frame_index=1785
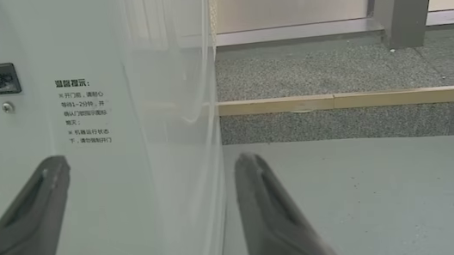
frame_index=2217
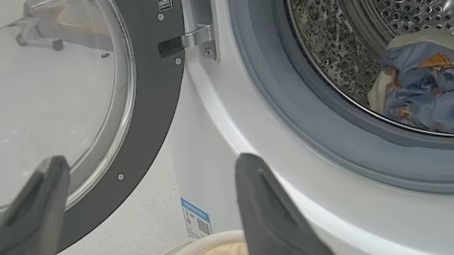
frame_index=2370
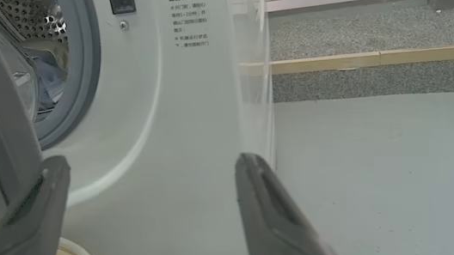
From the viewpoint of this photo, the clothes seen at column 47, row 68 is 50.1 cm away.
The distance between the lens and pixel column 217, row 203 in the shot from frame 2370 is 46.6 cm.
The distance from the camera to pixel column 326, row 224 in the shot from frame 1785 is 82.4 cm.
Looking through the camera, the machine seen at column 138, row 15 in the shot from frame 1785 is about 25.7 cm away.
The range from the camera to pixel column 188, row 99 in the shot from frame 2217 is 56.9 cm.
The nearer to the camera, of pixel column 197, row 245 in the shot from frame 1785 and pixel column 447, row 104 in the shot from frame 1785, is pixel column 197, row 245 in the shot from frame 1785.
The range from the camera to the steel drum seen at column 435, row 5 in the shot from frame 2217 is 67.1 cm.
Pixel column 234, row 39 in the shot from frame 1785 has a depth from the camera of 120.9 cm.
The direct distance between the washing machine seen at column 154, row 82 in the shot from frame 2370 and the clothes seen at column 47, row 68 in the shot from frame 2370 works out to 18.4 cm.
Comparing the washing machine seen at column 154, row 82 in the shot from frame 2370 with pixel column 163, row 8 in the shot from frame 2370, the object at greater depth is the washing machine seen at column 154, row 82 in the shot from frame 2370.
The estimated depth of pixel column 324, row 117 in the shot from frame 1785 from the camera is 102.0 cm.
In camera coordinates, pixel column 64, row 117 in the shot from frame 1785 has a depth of 26.3 cm.
